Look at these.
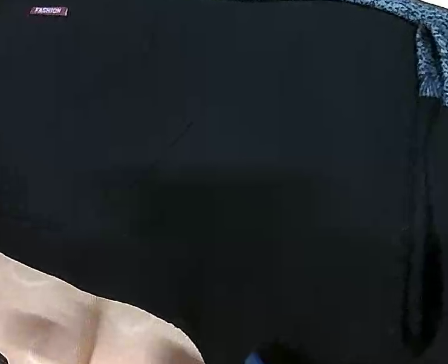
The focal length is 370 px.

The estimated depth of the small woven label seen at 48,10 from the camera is 19.2 centimeters.
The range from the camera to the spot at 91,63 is 18.0 centimeters.
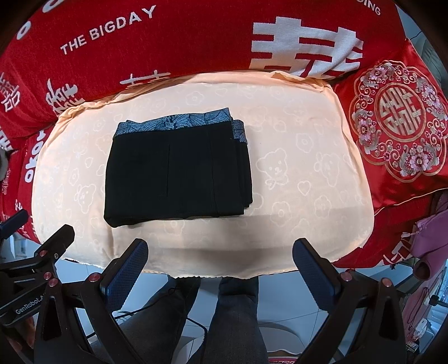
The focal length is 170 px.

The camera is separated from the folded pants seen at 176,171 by 46.2 centimeters.
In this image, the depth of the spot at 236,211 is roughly 46.2 centimeters.
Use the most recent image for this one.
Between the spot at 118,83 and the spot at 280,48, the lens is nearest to the spot at 280,48.
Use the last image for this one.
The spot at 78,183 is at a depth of 52.7 centimeters.
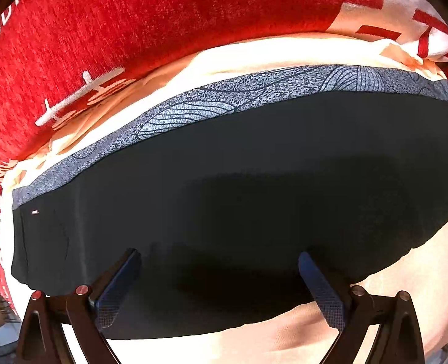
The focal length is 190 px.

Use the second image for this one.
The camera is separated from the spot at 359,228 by 51.7 centimeters.
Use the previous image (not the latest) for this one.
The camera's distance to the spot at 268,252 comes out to 50.6 centimeters.
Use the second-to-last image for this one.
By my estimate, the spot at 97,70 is 42.3 centimeters from the camera.
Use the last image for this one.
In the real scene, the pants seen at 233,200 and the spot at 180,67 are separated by 13.3 centimeters, point to point.
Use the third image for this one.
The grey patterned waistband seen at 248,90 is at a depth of 13.3 centimeters.
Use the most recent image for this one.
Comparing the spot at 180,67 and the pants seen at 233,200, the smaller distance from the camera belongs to the pants seen at 233,200.
